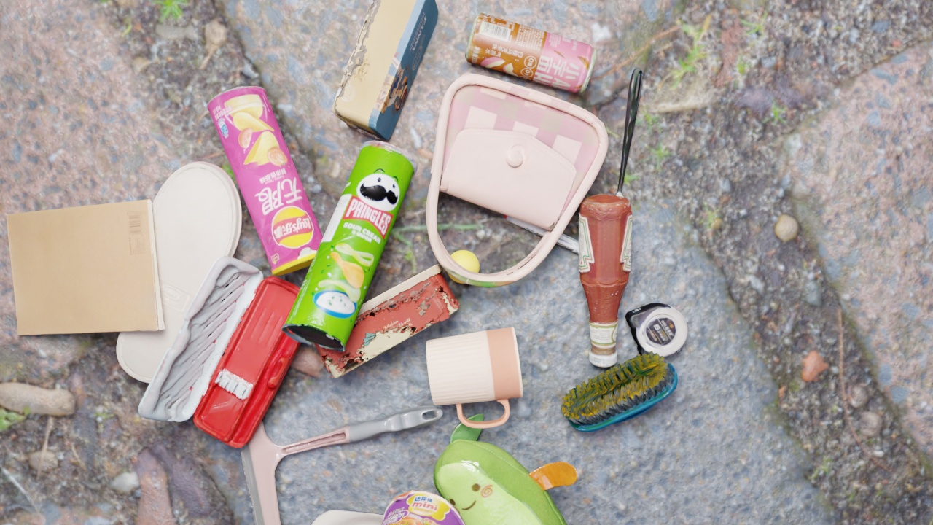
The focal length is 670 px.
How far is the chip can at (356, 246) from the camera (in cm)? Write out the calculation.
Edges: (398, 149), (312, 344)
Actual size parallel to the image plane ≈ 23.8 cm
Size in the image = √((398 - 312)² + (344 - 149)²) = 213 px
Depth = focal length × actual size / size in the image = 670 × 23.8 / 213 = 74.9 cm
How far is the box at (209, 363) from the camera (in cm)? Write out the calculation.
Edges: (251, 264), (169, 422)
Actual size parallel to the image plane ≈ 20.4 cm
Size in the image = √((251 - 169)² + (422 - 264)²) = 178 px
Depth = focal length × actual size / size in the image = 670 × 20.4 / 178 = 76.8 cm
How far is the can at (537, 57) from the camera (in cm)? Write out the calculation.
Edges: (470, 35), (592, 71)
Actual size parallel to the image plane ≈ 14.9 cm
Size in the image = √((592 - 470)² + (71 - 35)²) = 127 px
Depth = focal length × actual size / size in the image = 670 × 14.9 / 127 = 78.6 cm
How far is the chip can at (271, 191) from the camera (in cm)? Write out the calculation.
Edges: (232, 89), (303, 268)
Actual size parallel to the image plane ≈ 22.4 cm
Size in the image = √((303 - 232)² + (268 - 89)²) = 193 px
Depth = focal length × actual size / size in the image = 670 × 22.4 / 193 = 77.8 cm
